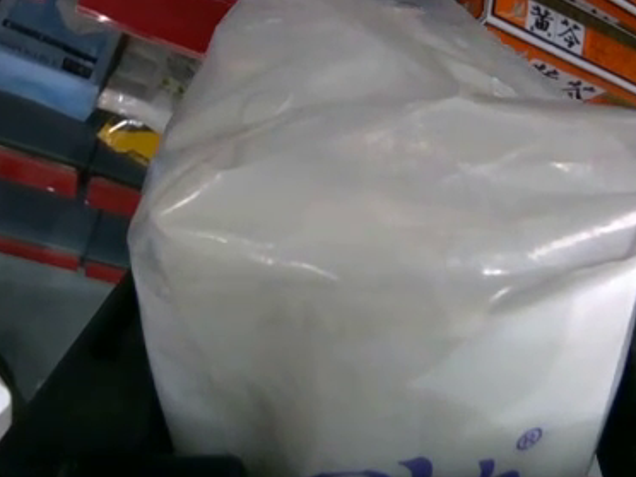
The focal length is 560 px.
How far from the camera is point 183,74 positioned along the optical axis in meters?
0.65

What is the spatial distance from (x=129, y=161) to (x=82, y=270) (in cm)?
44.4

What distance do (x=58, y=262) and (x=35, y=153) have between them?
431 mm

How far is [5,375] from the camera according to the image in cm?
86.6

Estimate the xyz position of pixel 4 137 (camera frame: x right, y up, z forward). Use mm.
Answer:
(-338, 110, 610)

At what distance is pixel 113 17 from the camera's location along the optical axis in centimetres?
25.7

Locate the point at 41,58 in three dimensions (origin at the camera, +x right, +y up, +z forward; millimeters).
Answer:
(-290, 189, 588)

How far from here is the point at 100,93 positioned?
2.023ft

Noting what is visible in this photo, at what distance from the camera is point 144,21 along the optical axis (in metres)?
0.26

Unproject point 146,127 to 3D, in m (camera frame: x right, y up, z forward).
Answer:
(-0.199, 0.130, 0.653)

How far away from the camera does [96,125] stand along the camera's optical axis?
0.65 meters

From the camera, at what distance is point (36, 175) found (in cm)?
63.0

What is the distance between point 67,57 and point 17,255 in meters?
0.52

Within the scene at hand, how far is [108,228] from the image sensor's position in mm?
999

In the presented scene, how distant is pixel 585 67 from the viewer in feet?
0.91
